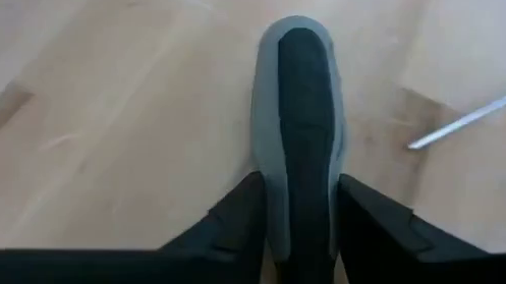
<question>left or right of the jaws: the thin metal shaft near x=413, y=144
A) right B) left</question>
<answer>A)</answer>
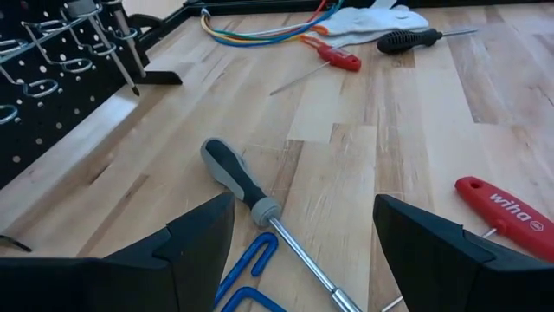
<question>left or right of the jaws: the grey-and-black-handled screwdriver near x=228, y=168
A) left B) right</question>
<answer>A)</answer>
